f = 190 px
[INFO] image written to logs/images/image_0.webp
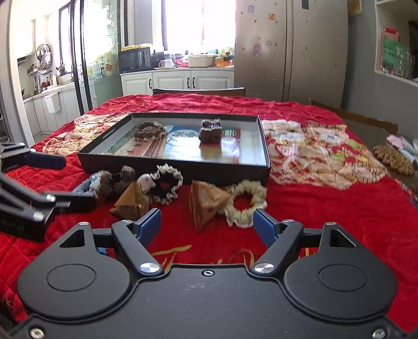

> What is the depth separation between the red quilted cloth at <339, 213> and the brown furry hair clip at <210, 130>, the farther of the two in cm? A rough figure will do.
The brown furry hair clip at <210, 130> is farther by 15 cm.
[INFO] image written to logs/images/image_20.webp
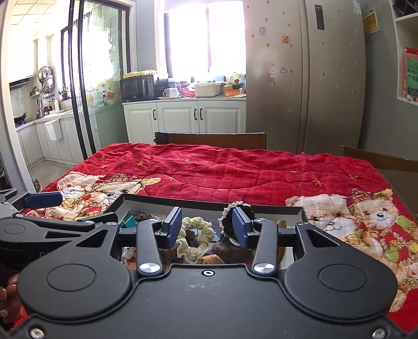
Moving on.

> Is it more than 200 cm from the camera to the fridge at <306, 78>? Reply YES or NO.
NO.
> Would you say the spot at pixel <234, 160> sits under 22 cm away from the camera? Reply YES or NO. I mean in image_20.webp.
NO.
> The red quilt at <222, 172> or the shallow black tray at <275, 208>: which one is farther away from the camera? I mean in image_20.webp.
The more distant is the red quilt.
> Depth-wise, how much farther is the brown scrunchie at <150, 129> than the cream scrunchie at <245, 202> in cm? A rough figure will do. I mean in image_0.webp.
Looks like 18 cm.
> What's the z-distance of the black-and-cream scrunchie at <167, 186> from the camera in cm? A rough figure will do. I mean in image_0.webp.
The depth is 25 cm.
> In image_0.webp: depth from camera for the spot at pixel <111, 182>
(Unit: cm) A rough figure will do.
Roughly 24 cm.
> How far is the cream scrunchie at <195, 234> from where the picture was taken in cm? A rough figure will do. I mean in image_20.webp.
It's roughly 24 cm from the lens.
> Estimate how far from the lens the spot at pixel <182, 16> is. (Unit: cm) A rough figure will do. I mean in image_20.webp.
The camera is 182 cm from the spot at pixel <182, 16>.
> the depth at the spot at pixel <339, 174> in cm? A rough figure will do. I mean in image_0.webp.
About 29 cm.
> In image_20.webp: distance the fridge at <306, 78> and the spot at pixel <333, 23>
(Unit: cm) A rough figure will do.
I'd say 51 cm.
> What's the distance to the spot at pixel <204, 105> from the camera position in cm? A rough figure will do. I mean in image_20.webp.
I'd estimate 177 cm.
